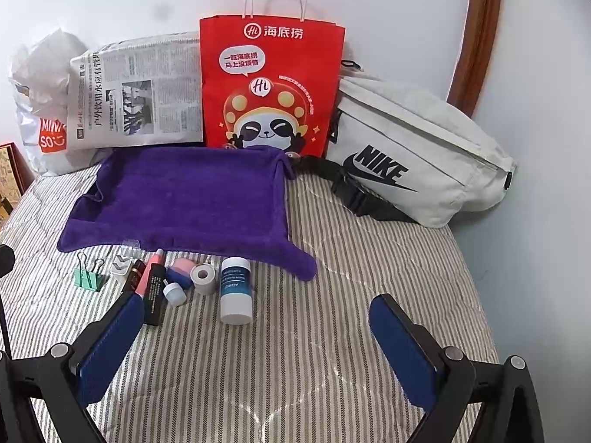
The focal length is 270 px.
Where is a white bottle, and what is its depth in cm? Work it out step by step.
Pixel: (235, 272)
Endpoints: (220, 290), (250, 290)
Span in pixels = 250 - 220 = 30 px
True span ≈ 3.4 cm
Depth = focal length · true span / span in pixels = 270 · 3.4 / 30 = 30.6 cm
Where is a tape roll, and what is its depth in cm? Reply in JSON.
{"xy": [204, 272], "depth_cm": 31.2}
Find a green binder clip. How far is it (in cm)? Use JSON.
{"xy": [86, 278], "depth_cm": 30.3}
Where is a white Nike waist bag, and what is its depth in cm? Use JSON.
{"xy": [409, 146], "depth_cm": 35.7}
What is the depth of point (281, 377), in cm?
24.7
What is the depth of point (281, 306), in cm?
31.0
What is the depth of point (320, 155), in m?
0.491
